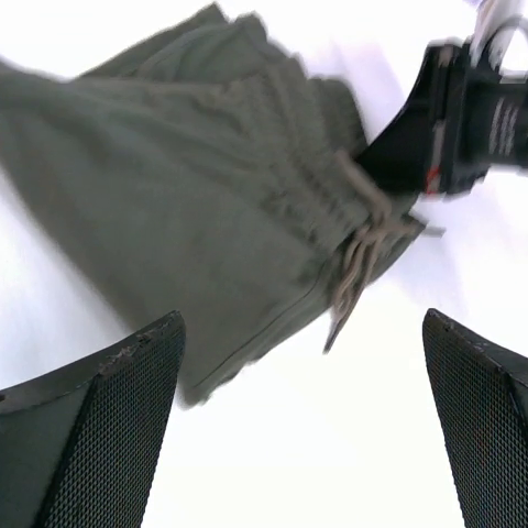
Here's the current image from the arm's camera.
I need to move sideways to line up with the olive cloth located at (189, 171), and the move is 0.081 m left.
Projected onto the approach axis, the distance from the fingertips to the olive cloth comes to 0.159 m.
